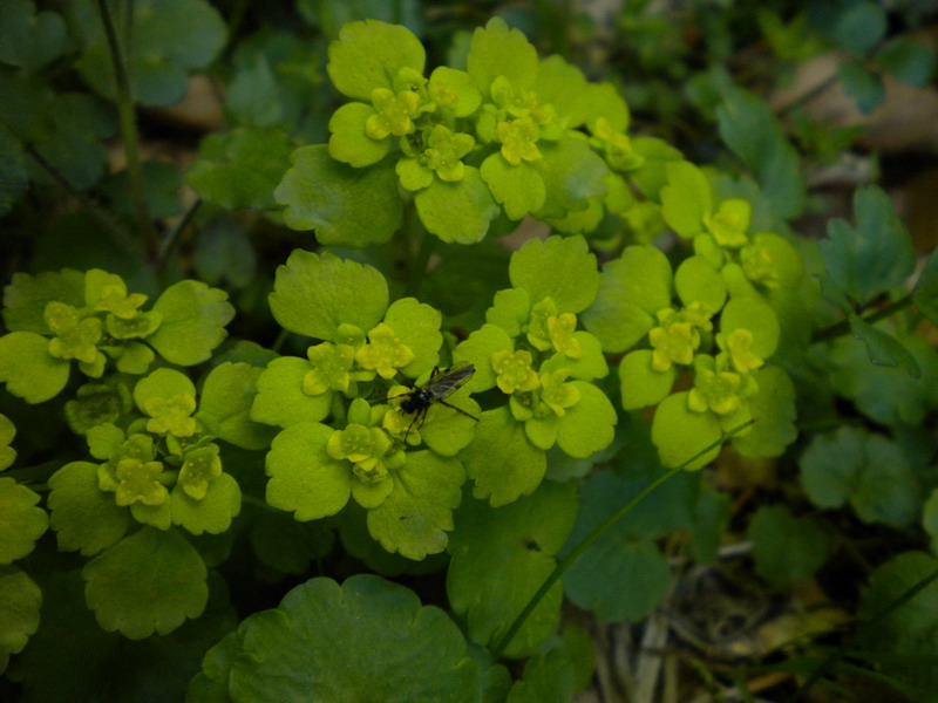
Input: please estimate depth for the round leaf @ 147,584
(Unit: millimeters)
Output: 106
Input: How far is the round leaf @ 147,584 from the green stem @ 600,533? (Unit: millimeters)
Output: 48
Input: Can you measure point 369,70 to the green leaf @ 509,565? (Unit: millimeters)
Output: 54
